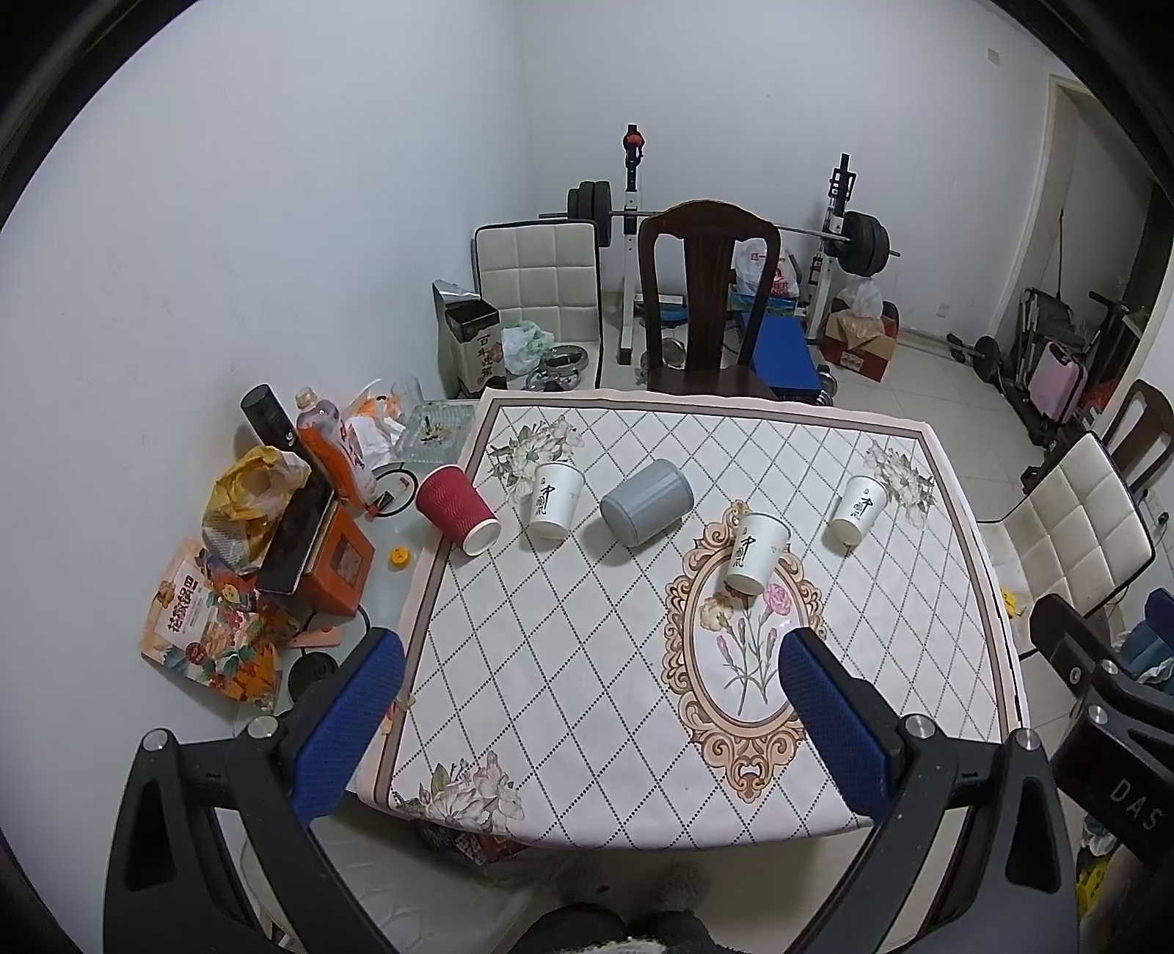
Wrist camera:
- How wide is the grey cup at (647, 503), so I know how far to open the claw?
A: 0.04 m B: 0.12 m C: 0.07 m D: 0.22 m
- B
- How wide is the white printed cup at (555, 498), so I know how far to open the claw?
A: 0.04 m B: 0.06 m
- B
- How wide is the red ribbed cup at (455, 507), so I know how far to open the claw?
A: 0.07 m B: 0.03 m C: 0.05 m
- A
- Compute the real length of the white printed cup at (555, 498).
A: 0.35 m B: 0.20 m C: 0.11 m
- C
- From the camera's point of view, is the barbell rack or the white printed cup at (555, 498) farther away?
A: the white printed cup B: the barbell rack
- B
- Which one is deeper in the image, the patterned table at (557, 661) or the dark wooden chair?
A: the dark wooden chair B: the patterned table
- A
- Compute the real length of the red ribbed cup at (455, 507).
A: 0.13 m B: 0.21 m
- A
